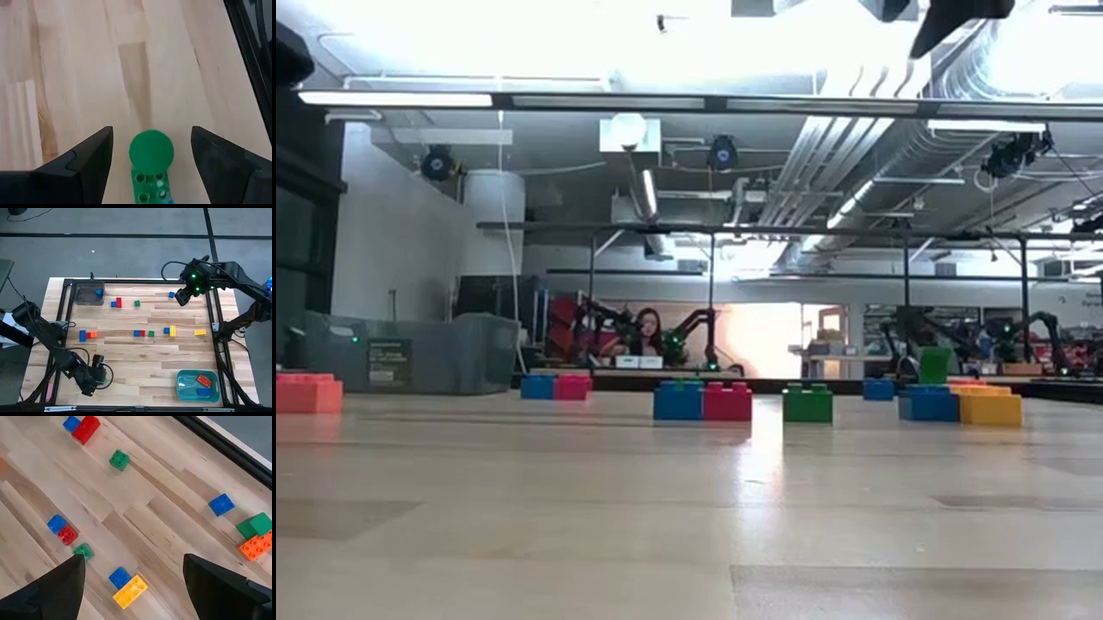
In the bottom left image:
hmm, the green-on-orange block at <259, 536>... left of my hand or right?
Right

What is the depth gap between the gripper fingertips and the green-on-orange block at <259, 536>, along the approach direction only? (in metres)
0.251 m

